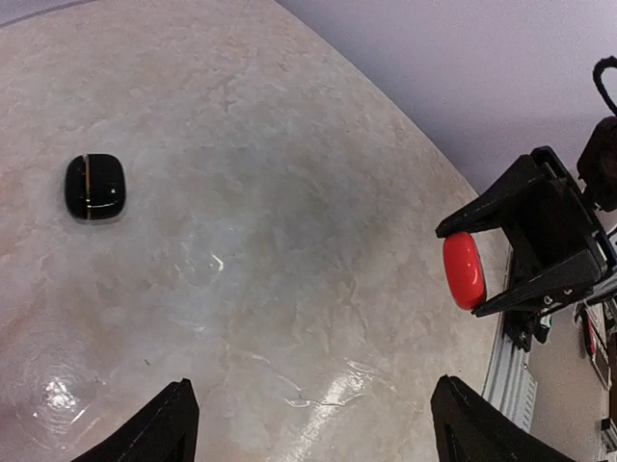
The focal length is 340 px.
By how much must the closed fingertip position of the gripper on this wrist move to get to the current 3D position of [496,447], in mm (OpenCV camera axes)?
(39, -4, -38)

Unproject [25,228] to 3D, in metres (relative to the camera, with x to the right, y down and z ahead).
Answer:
(-0.202, -0.002, 0.184)

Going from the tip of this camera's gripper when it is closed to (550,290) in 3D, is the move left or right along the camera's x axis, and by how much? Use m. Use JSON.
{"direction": "right", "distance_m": 0.136}

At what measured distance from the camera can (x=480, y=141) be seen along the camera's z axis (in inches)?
23.02

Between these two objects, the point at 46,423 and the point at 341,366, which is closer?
the point at 46,423

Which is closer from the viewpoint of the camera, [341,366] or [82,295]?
[82,295]

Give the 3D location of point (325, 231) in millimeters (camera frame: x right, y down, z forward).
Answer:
(15, 0, 329)

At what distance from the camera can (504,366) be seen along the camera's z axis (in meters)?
0.380

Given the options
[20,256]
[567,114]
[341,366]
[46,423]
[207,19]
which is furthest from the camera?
[567,114]

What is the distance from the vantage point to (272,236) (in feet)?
0.965

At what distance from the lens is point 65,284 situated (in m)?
0.186

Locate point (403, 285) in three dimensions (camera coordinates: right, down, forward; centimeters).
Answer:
(9.9, 5.7, 34.9)

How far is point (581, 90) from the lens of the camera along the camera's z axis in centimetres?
42.6

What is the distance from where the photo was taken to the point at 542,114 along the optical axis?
1.613ft

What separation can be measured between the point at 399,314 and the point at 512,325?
0.224 m

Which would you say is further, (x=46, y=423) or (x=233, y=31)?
(x=233, y=31)

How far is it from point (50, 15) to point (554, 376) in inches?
36.07

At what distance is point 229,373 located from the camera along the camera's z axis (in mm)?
219

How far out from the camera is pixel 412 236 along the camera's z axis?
15.65 inches

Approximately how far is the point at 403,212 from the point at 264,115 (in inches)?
7.98

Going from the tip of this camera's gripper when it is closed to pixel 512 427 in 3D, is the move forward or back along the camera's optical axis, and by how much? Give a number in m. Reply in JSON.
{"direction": "back", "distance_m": 0.034}

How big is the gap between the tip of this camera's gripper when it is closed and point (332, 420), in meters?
0.174

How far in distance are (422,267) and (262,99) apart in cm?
27.1

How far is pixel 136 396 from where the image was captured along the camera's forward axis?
179 millimetres

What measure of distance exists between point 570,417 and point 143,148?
752 millimetres

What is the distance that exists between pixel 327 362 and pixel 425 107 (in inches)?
21.06

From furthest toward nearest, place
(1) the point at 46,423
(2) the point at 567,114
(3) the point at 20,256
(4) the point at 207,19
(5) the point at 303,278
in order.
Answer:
(2) the point at 567,114
(4) the point at 207,19
(5) the point at 303,278
(3) the point at 20,256
(1) the point at 46,423
